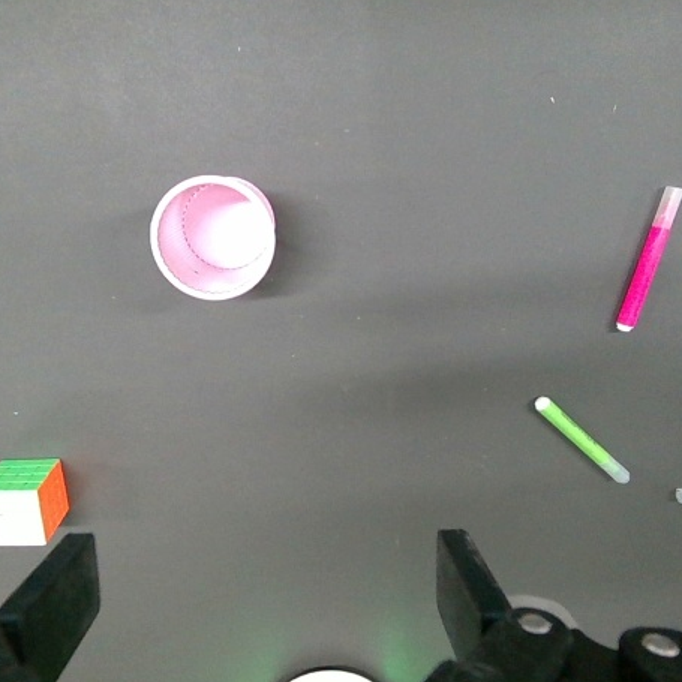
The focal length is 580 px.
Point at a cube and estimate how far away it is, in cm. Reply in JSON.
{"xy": [21, 502], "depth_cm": 53.3}
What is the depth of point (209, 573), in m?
0.63
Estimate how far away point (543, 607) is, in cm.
65.0
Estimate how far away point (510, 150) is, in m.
0.50
